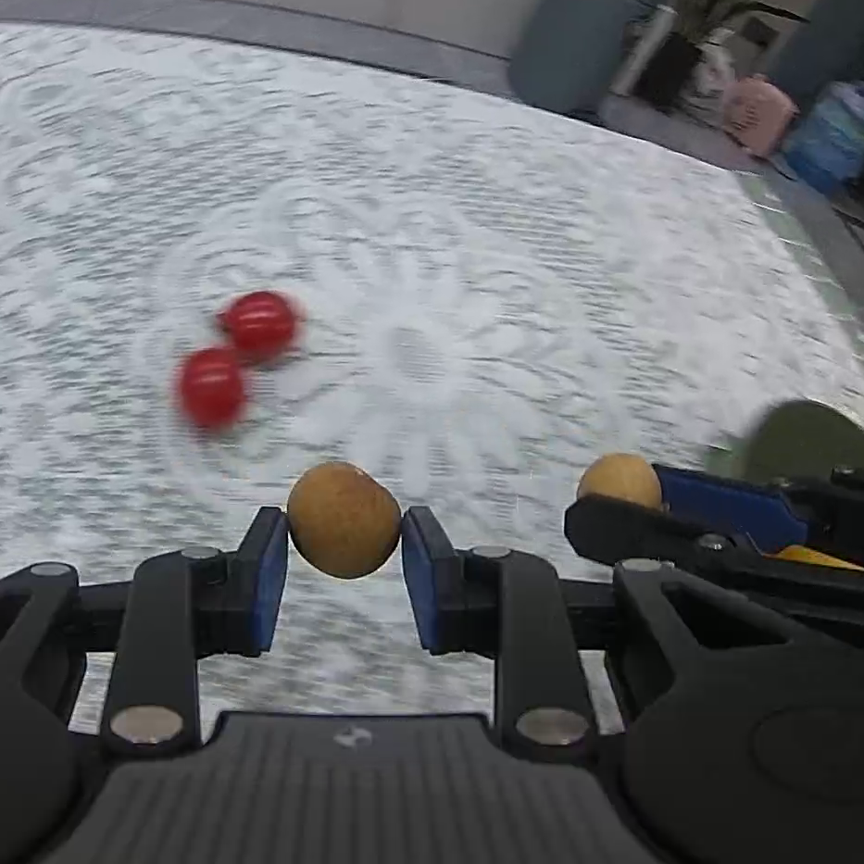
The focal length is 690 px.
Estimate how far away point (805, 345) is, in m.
0.488
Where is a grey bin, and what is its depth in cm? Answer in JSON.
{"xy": [567, 56], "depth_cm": 142.3}
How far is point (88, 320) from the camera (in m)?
0.293
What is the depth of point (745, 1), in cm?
153.1
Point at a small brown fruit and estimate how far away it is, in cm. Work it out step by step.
Position in the image: (340, 512)
Endpoints: (295, 485), (388, 558)
Apparent size = √((388 - 295)² + (558 - 485)²) = 118 px
Physical size ≈ 2.7 cm
Distance from the camera = focal length · physical size / apparent size = 690 · 2.7 / 118 = 15.8 cm
